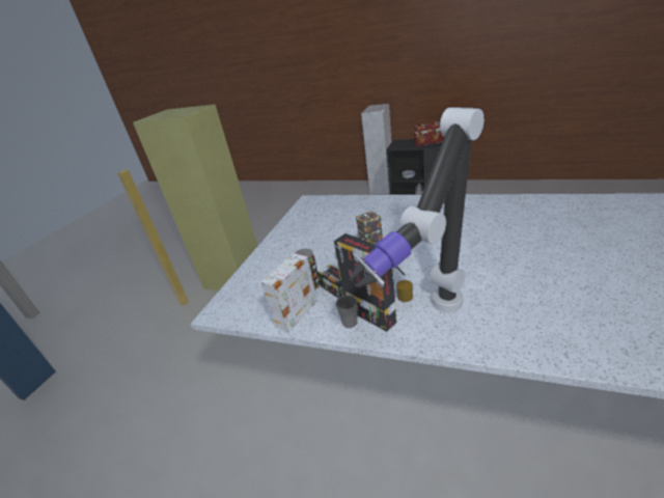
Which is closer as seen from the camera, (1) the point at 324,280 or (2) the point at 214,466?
(1) the point at 324,280

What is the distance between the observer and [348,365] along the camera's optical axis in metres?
2.19

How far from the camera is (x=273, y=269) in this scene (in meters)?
1.56

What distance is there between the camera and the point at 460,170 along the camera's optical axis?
38.97 inches

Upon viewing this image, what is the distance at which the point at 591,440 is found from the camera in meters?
1.64

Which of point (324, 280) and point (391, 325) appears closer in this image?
point (391, 325)

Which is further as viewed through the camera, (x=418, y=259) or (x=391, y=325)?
(x=418, y=259)

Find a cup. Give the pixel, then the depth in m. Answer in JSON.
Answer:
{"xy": [348, 314], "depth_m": 1.161}

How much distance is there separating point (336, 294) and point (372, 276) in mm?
502

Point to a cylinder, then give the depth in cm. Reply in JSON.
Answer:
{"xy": [405, 291], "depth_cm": 123.9}

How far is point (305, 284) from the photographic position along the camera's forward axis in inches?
49.49

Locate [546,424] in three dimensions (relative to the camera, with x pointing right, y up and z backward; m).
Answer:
(0.996, -0.817, -1.724)

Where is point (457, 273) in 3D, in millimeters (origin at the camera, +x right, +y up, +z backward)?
(379, -74, -1126)

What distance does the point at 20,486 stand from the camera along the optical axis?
6.121ft

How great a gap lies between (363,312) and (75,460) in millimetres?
1855

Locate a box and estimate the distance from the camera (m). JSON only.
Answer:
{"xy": [289, 292], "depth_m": 1.190}

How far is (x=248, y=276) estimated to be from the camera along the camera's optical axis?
1.55 metres

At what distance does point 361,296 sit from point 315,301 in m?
0.23

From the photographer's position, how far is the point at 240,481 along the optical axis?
67.61 inches

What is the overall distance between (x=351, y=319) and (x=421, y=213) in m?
0.46
